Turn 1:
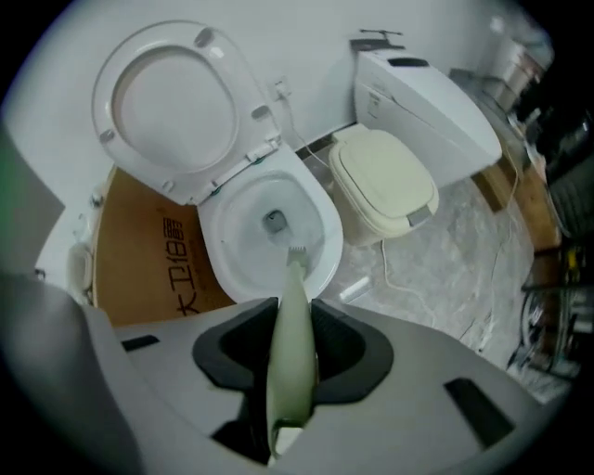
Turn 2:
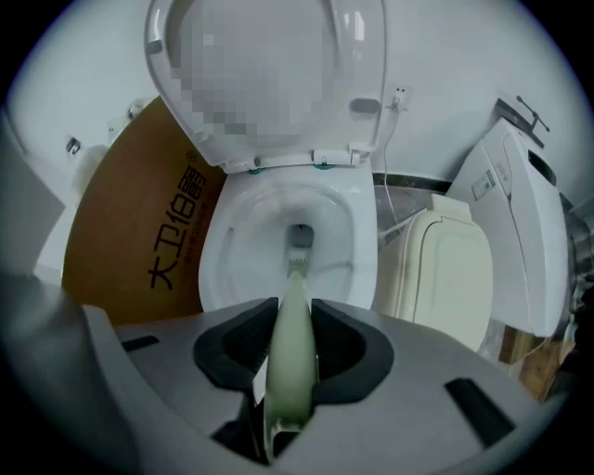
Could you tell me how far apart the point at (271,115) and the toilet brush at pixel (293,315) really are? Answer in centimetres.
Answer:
Around 27.5 centimetres.
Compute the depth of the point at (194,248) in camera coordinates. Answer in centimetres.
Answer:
Around 36.2 centimetres.
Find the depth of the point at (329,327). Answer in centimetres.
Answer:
Around 7.9 centimetres.
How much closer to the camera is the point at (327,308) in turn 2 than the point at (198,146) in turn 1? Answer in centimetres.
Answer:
17.0 centimetres.
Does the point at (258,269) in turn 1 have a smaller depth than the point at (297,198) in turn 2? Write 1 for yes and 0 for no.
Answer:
0
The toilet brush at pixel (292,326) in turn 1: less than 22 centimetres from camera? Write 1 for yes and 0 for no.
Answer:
1
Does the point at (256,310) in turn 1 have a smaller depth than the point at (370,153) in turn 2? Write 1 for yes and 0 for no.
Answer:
1
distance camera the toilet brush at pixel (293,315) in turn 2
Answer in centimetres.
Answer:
Around 10.1 centimetres.
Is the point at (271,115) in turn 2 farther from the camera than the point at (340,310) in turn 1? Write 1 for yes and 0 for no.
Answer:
1
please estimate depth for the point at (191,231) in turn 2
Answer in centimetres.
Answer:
Around 34.9 centimetres.
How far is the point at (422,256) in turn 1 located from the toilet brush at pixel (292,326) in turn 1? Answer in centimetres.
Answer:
Around 76.9 centimetres.
